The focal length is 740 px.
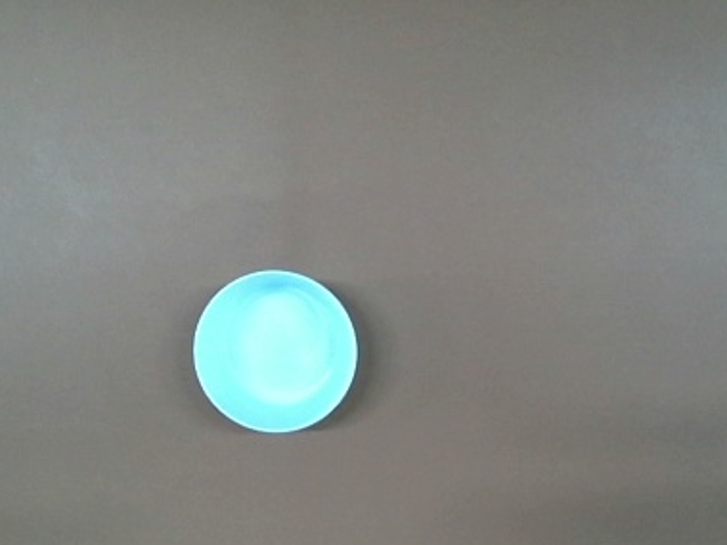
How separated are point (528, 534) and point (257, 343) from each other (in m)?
0.26

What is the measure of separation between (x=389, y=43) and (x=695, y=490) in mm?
422

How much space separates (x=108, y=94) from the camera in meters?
0.58

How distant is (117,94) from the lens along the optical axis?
585mm

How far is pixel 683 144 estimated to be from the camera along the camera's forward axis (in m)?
0.58

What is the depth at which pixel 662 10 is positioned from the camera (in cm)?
57.7

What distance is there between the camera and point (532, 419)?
0.58 m

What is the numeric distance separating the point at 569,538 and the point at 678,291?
0.695ft

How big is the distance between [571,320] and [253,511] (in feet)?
0.97

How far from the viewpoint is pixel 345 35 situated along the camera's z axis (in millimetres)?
582

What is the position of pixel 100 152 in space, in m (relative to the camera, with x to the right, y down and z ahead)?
(-0.207, -0.094, 0.586)

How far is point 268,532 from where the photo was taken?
0.58 metres

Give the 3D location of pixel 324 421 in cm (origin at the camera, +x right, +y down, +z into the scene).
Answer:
(-3.1, 11.9, 58.1)

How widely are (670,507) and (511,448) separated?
0.13m

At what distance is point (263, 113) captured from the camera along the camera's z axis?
0.58 metres

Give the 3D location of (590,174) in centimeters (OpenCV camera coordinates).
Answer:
(17.3, -7.4, 57.8)

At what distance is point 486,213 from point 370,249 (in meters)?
0.09

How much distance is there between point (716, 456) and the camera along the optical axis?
0.57m
